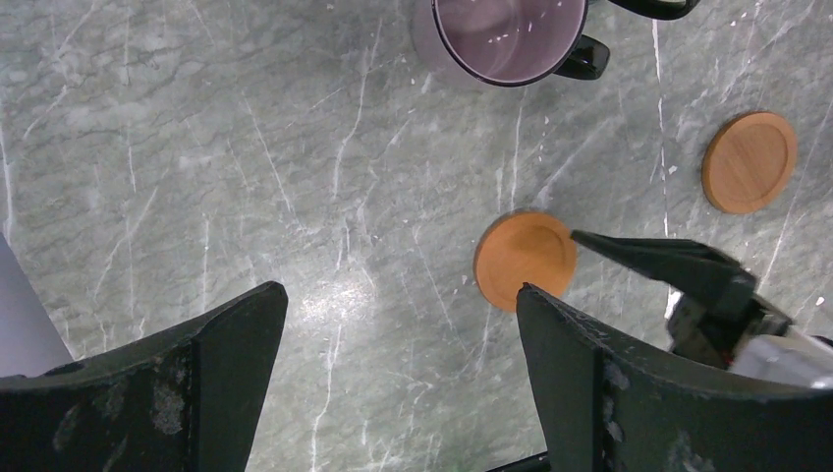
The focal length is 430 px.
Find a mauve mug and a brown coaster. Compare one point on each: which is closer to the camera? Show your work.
Mauve mug: pixel (498, 43), depth: about 31.3 cm
Brown coaster: pixel (753, 147), depth: about 36.8 cm
Compare the depths: 31.3 < 36.8
Closer: mauve mug
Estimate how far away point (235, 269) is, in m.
0.326
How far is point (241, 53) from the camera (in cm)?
28.6
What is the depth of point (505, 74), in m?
0.286
